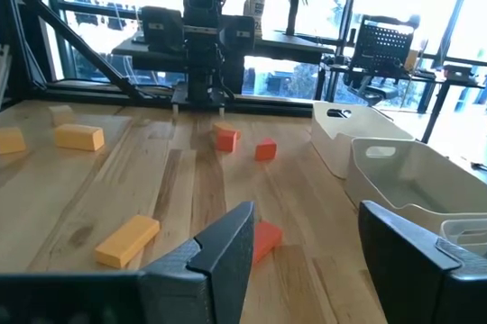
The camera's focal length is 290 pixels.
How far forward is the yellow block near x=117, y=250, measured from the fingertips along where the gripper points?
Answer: 13.4 centimetres
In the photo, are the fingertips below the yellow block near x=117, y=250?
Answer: no
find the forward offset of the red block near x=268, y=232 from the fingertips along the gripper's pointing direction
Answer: 18.9 centimetres
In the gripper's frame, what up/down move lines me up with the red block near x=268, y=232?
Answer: 13.6 centimetres down
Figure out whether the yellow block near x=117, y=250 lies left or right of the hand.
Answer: left
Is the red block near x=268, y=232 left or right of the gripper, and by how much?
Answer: 2.7 centimetres left
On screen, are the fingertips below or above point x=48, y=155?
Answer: below
